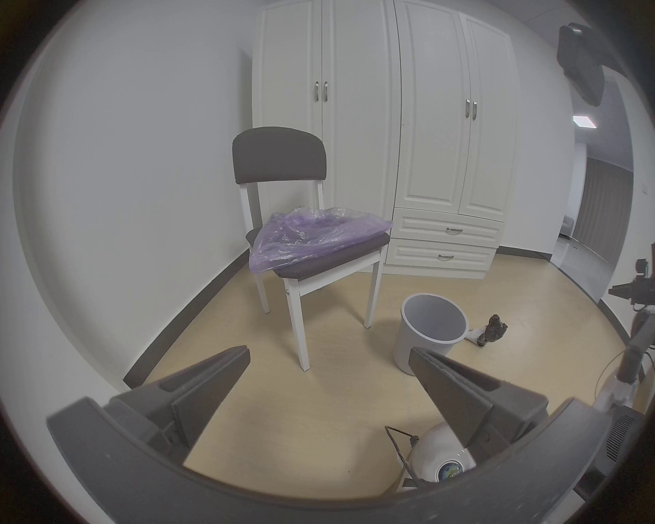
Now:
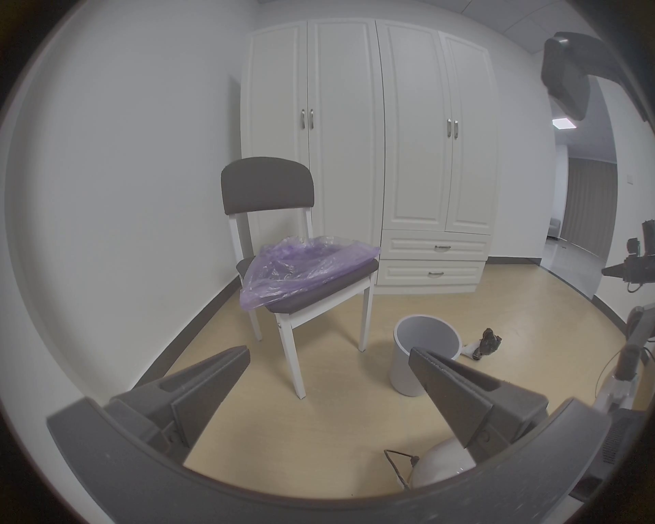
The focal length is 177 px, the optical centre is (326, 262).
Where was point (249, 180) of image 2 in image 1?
[260, 149]
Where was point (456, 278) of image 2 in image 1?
[466, 263]
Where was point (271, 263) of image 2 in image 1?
[281, 228]
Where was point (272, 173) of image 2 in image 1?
[284, 143]
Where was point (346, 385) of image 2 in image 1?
[350, 360]
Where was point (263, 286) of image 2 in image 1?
[273, 250]
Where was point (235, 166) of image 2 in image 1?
[246, 135]
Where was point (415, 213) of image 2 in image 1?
[429, 193]
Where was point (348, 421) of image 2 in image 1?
[350, 396]
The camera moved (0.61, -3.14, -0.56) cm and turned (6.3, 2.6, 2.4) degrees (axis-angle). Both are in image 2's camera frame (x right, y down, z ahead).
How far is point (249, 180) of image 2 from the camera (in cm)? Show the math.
Match in image 1: (260, 149)
Lens distortion: too large to triangulate
Estimated depth ≈ 56.3 cm
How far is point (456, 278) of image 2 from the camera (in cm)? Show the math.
Match in image 1: (466, 263)
Lens distortion: too large to triangulate
Estimated depth ≈ 104.3 cm
